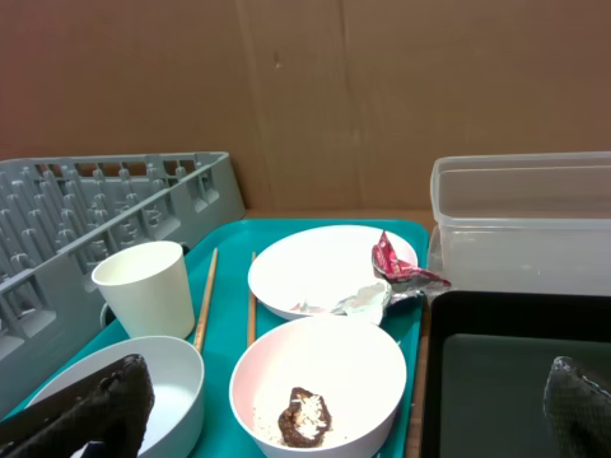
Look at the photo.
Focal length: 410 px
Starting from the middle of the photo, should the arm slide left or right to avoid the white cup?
right
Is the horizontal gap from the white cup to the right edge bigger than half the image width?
yes
